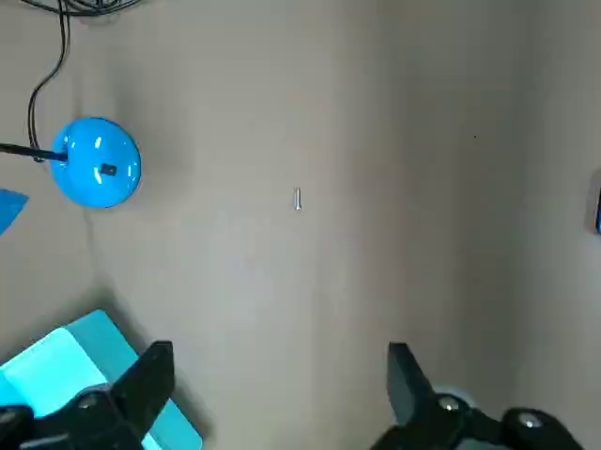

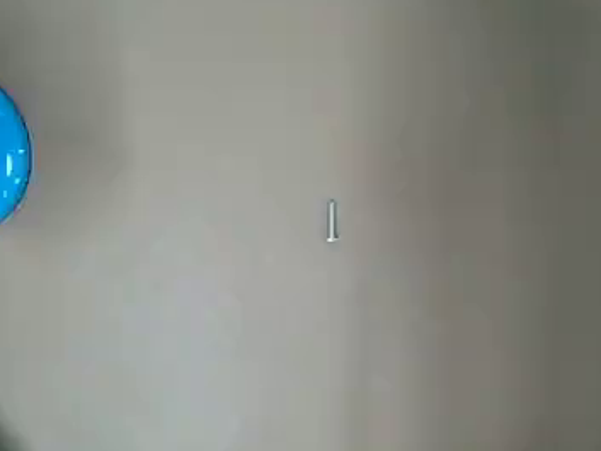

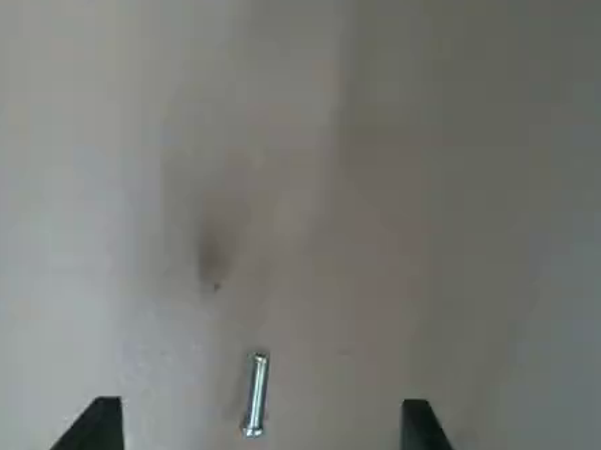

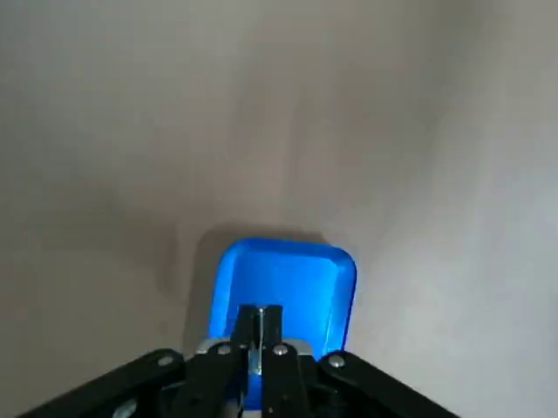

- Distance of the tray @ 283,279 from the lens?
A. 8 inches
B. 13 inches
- A.
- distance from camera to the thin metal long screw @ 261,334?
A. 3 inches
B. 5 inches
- B.
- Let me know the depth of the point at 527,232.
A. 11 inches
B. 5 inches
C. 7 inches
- A.
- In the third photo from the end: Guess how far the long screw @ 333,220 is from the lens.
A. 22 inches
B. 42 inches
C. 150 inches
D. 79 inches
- A.
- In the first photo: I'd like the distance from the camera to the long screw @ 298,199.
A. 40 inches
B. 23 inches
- B.
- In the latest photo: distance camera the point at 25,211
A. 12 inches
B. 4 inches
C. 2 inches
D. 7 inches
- D.
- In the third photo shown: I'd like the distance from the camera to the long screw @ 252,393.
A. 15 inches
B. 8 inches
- B.
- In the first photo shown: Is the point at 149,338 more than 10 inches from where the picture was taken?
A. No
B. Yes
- B.
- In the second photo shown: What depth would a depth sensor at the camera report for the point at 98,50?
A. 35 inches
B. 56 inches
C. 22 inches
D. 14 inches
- C.
